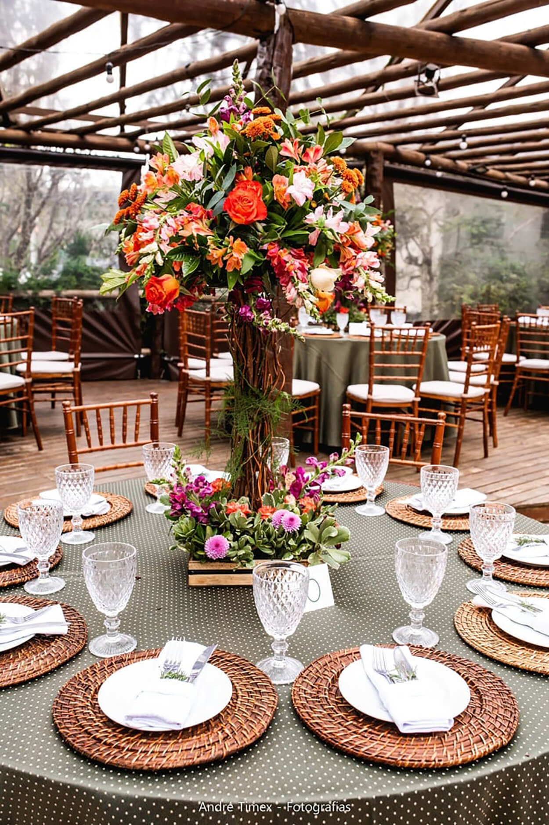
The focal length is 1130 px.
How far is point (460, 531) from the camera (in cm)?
252.9
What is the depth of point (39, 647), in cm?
191.5
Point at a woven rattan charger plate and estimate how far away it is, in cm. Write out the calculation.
Position in the image: (386, 736)
Edge pixels: (294, 705), (516, 727)
Size in pixels = √((516 − 294)² + (727 − 705)²) = 223 px
True size ≈ 33.7 cm
Depth = focal length × true size / size in pixels = 1130 × 33.7 / 223 = 170.8 cm
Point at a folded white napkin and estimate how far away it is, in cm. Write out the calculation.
Position in the image: (409, 699)
Edge pixels: (360, 654), (448, 730)
Size in pixels = √((448 − 360)² + (730 − 654)²) = 116 px
True size ≈ 17.6 cm
Depth = focal length × true size / size in pixels = 1130 × 17.6 / 116 = 171.4 cm
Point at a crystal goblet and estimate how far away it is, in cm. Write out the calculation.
Position in the image: (280, 612)
Edge pixels: (280, 561), (280, 683)
Size in pixels = 683 − 561 = 122 px
True size ≈ 19.6 cm
Depth = focal length × true size / size in pixels = 1130 × 19.6 / 122 = 181.5 cm
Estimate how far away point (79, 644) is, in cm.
191.9
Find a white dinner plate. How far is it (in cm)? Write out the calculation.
Position in the image: (424, 671)
Edge pixels: (340, 689), (468, 687)
Size in pixels = √((468 − 340)² + (689 − 687)²) = 128 px
True size ≈ 20.3 cm
Depth = focal length × true size / size in pixels = 1130 × 20.3 / 128 = 179.2 cm
